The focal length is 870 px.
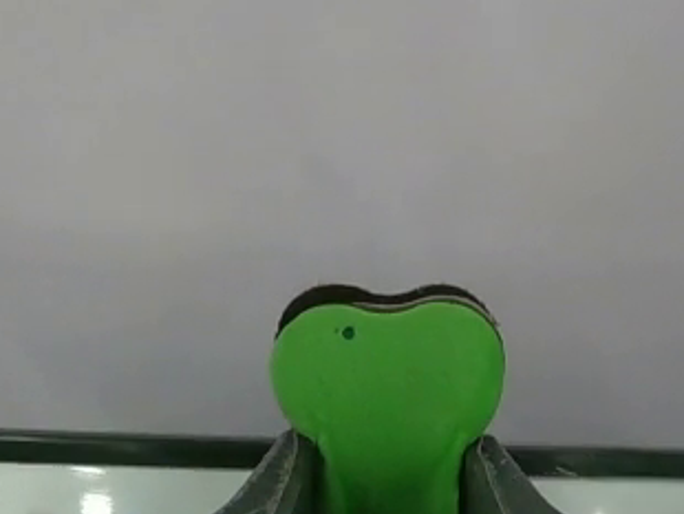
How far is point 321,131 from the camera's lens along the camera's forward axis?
20.7 cm

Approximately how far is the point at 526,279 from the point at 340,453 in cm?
10.4

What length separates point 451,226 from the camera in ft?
0.724

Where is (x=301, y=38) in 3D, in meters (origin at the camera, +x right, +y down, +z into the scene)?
(-0.008, -0.046, 0.190)

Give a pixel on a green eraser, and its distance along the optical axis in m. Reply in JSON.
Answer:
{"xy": [382, 387], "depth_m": 0.131}

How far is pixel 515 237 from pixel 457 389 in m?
0.095

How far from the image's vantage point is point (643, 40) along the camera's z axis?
18.3 centimetres

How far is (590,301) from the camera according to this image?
8.71 inches

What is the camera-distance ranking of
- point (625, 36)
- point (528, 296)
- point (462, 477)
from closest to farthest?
point (462, 477) < point (625, 36) < point (528, 296)

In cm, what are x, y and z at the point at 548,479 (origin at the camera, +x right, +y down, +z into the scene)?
(4.0, 4.3, 16.0)

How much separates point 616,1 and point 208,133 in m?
0.097

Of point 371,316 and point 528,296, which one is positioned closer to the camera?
point 371,316

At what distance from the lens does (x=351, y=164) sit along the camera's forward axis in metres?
0.213

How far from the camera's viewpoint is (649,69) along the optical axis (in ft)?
0.613

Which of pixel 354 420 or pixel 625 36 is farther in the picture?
pixel 625 36

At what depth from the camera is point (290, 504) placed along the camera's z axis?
108 millimetres

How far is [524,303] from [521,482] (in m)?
0.114

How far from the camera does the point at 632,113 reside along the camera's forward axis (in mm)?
194
